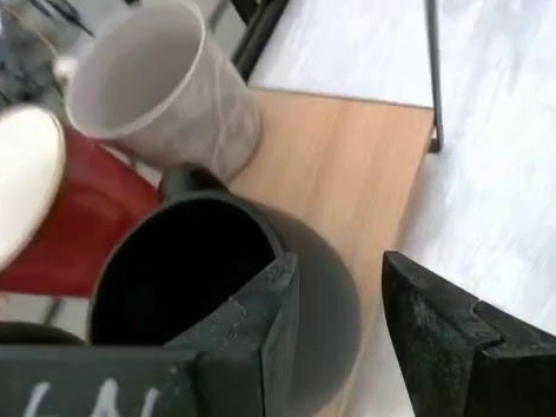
- With zero at the image's left edge, would a horizontal ruler reading at the grey patterned mug at column 187, row 104 exceed one at the red mug at column 38, row 199?
= yes
- Taking the red mug at column 38, row 199 as zero, is the gripper's sideways error toward the camera's left or right?
= right
